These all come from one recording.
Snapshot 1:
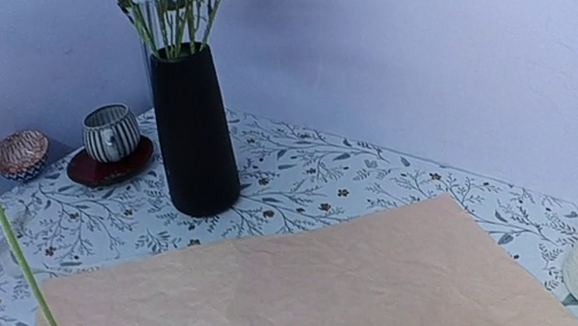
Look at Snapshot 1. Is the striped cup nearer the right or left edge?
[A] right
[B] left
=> [B]
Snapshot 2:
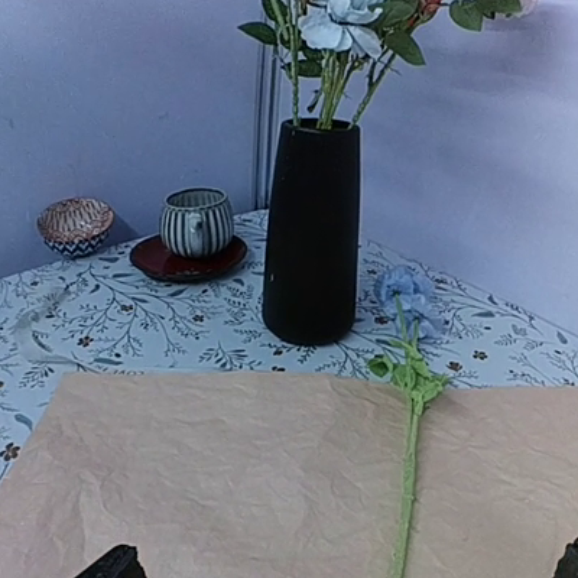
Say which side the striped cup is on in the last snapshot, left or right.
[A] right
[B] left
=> [B]
